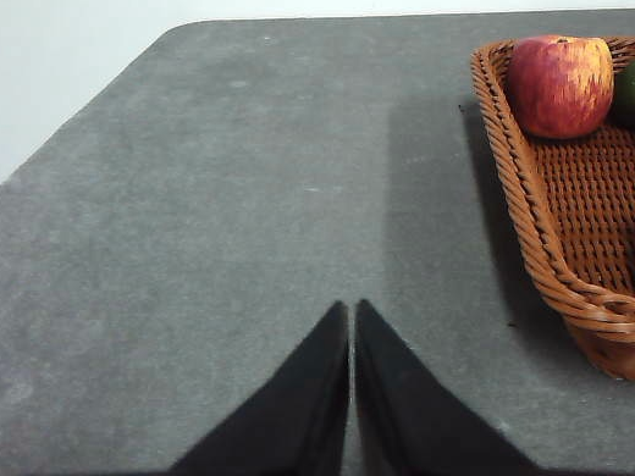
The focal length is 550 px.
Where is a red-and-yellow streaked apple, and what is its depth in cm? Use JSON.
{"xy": [561, 76], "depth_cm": 35.8}
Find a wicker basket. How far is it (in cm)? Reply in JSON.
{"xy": [578, 194], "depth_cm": 34.1}
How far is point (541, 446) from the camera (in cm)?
21.8
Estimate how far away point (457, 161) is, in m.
0.400
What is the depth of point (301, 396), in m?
0.083
